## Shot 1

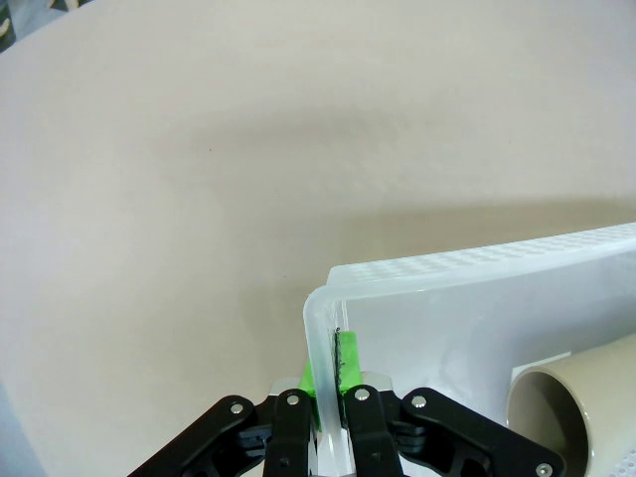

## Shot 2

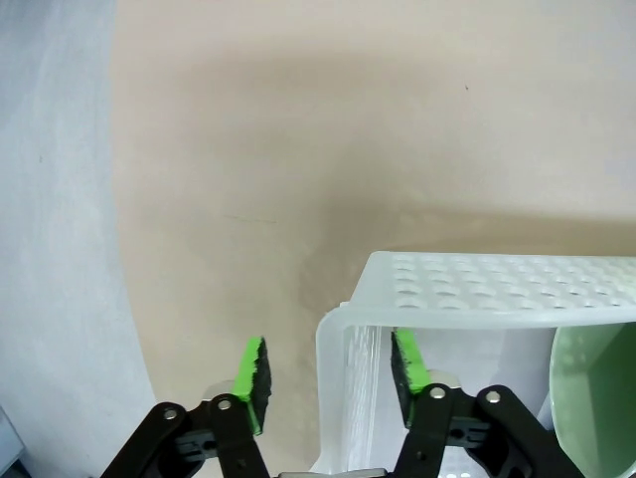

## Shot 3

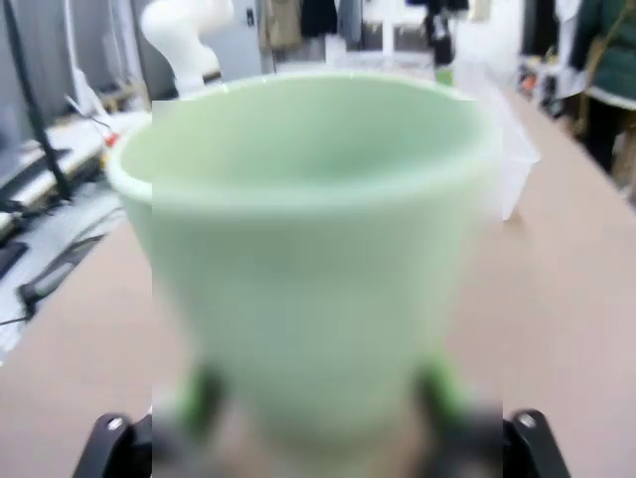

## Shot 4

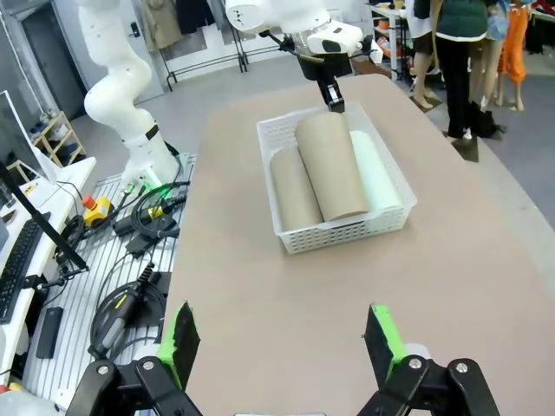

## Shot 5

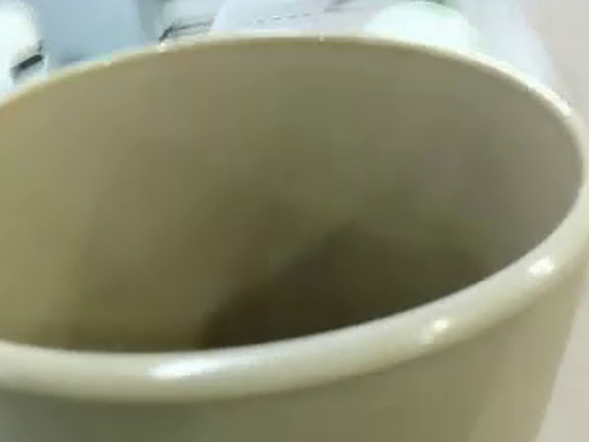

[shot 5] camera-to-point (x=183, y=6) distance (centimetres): 398.5
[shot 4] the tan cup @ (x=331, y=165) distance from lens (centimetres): 43.1
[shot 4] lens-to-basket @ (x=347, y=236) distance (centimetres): 47.1
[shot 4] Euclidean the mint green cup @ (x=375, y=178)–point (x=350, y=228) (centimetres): 8.9
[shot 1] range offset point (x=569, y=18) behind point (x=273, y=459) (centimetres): 8.9
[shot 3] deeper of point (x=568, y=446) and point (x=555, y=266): point (x=555, y=266)
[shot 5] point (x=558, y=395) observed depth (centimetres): 27.9
